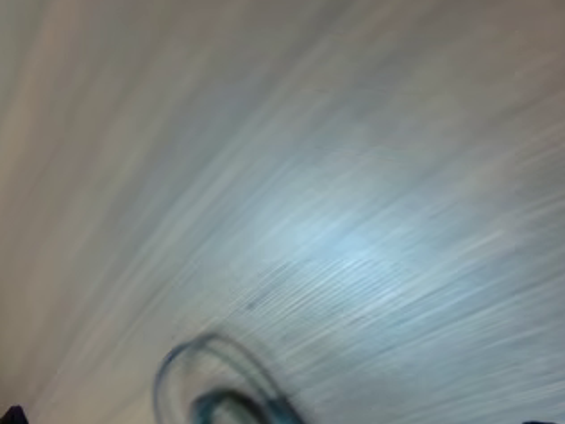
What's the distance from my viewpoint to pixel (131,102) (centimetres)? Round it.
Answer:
About 46 cm
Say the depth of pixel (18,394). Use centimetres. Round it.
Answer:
About 76 cm
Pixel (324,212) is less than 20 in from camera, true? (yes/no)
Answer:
Yes
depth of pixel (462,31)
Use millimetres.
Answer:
About 272 mm
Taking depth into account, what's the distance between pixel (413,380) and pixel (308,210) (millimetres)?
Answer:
About 117 mm
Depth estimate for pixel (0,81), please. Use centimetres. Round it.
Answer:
About 58 cm
